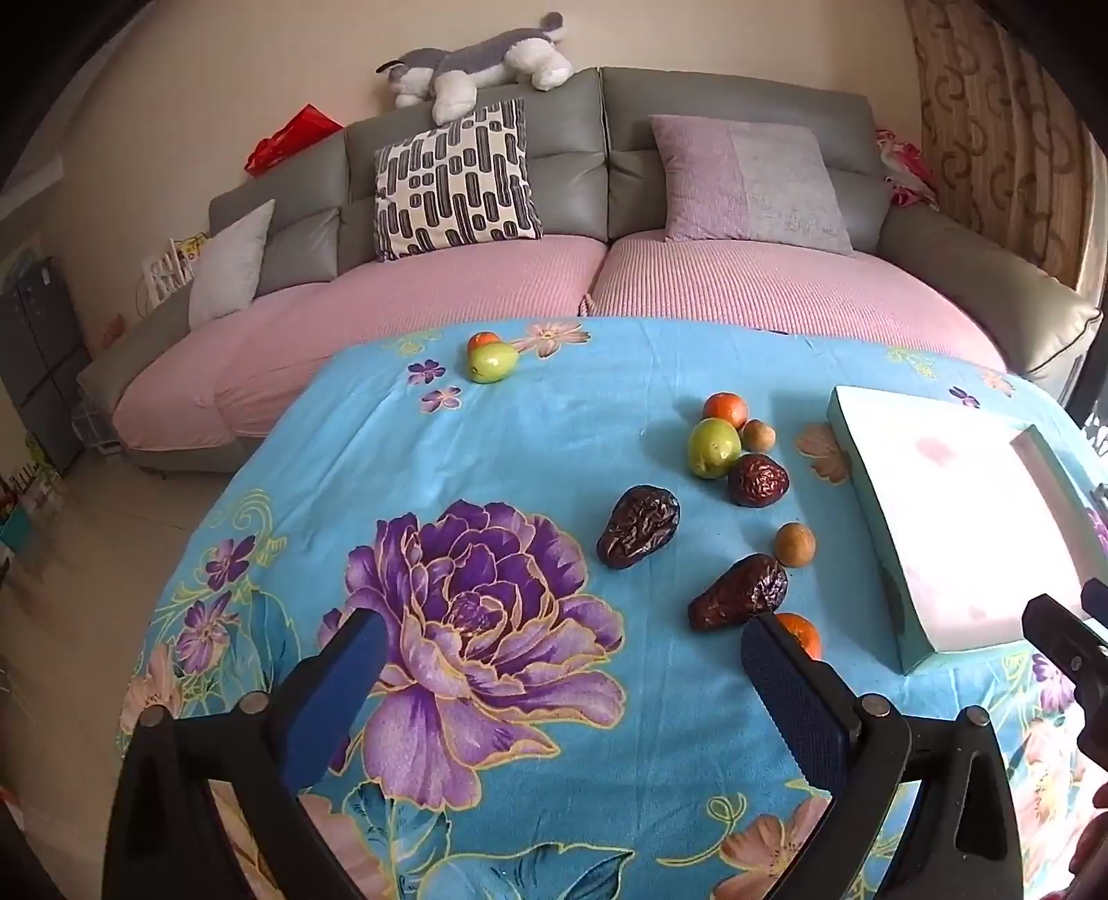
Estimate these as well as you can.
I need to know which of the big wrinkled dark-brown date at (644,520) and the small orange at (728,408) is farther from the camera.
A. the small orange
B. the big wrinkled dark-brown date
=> A
